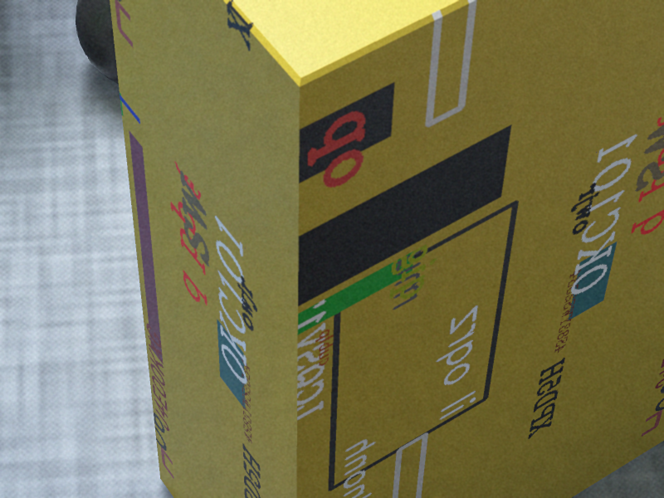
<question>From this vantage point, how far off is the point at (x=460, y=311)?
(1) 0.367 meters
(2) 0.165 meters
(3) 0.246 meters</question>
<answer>1</answer>
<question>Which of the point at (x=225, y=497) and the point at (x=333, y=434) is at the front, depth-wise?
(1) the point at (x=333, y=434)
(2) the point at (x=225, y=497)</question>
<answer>1</answer>
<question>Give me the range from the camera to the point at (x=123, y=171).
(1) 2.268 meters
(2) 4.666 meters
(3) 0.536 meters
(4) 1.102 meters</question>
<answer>3</answer>
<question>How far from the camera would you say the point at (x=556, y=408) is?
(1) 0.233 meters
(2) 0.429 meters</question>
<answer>2</answer>
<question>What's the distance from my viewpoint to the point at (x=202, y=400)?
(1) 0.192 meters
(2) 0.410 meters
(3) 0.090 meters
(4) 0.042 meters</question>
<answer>2</answer>
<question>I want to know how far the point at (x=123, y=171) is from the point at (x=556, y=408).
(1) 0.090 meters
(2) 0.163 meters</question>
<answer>2</answer>
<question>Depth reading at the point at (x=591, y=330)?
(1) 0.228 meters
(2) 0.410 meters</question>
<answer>2</answer>
